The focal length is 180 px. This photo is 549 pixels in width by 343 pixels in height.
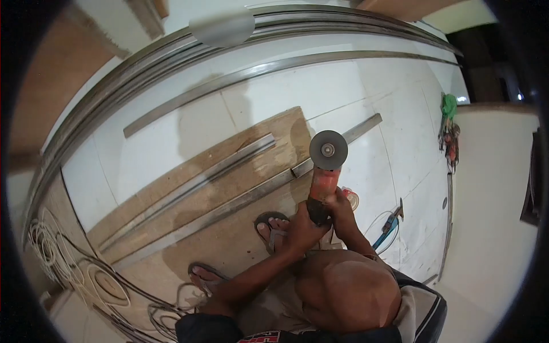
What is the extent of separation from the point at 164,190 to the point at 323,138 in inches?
18.02

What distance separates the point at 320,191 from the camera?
0.413 meters

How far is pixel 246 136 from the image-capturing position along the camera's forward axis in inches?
19.04

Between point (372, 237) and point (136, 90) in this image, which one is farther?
point (372, 237)

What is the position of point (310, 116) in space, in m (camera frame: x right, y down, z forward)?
(0.107, -0.176, 0.526)

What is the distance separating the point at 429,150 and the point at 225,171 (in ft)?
3.360

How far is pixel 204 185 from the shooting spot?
18.33 inches

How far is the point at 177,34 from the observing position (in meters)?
0.307

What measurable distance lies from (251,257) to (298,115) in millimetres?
489

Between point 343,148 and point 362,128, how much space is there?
29.6cm

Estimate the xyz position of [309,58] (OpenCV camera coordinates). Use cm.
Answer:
(11.3, -38.9, 50.1)

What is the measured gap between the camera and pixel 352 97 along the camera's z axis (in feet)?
1.817

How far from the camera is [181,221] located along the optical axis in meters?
0.464

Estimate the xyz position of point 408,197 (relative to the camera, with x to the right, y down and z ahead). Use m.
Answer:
(0.657, 0.126, 0.689)

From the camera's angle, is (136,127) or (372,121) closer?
(136,127)

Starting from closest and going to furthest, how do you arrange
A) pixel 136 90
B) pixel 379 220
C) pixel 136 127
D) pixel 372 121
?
pixel 136 90, pixel 136 127, pixel 372 121, pixel 379 220

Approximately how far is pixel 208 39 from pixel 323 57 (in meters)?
0.386

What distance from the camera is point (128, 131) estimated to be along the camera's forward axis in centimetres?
38.5

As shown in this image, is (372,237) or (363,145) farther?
(372,237)

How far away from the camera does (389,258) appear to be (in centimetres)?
72.4

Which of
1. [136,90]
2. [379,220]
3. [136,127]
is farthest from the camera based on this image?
[379,220]

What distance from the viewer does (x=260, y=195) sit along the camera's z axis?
19.98 inches

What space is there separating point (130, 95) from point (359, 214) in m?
0.875
